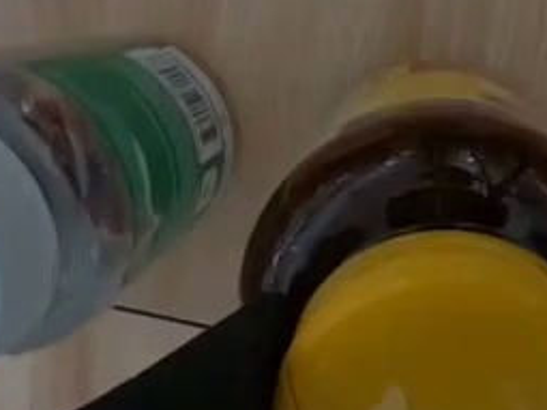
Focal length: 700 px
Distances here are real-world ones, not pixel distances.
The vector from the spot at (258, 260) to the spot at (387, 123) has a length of 0.032 m.
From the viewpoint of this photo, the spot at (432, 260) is 0.085 m away.
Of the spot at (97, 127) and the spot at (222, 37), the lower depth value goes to the spot at (97, 127).
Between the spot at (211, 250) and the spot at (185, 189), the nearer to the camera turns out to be the spot at (185, 189).
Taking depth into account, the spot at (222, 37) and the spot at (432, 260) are 0.152 m apart.
